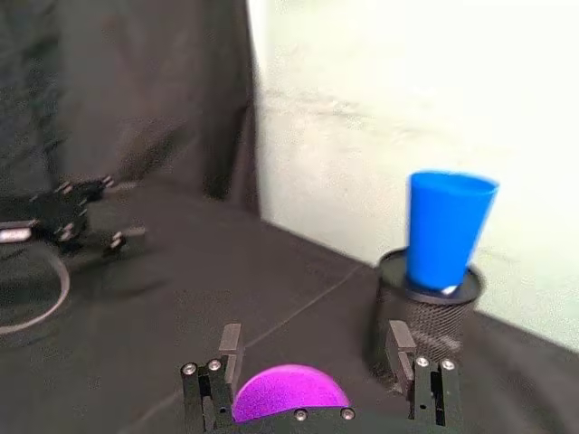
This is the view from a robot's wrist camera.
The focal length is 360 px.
Of the spot at column 481, row 32 and the spot at column 68, row 194, the one nearer the lens is the spot at column 68, row 194.
Between the spot at column 492, row 291 and the spot at column 68, row 194, the distance is 68 cm.
From where the picture was taken, the spot at column 562, row 23 is about 48 cm away.
Measured from the camera, the spot at column 128, row 69 is 76 cm away.
In this image, the depth of the spot at column 166, row 201 is roughly 71 cm.
The spot at column 374, row 315 has a depth from the camera of 31 cm.
Straight-line distance, the spot at column 166, row 201 to the spot at column 374, row 315: 52 cm.
The 3D distance between the spot at column 481, row 32 and the spot at column 562, row 23 comes to 10 cm.
